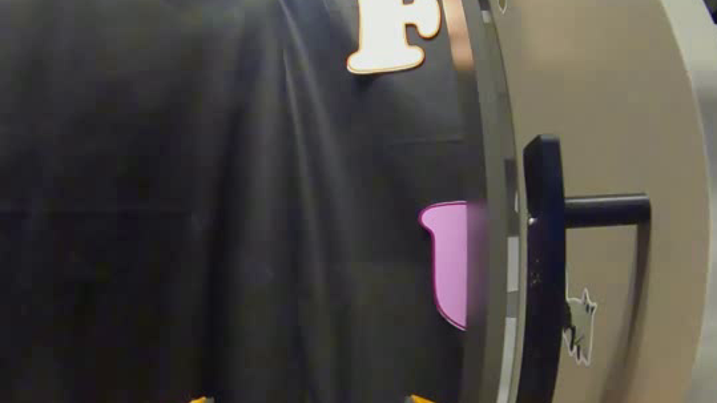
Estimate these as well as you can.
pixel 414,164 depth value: 795mm.
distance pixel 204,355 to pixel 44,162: 381mm.
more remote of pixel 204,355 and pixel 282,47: Pixel 282,47.
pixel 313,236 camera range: 783mm.
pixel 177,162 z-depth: 564mm.
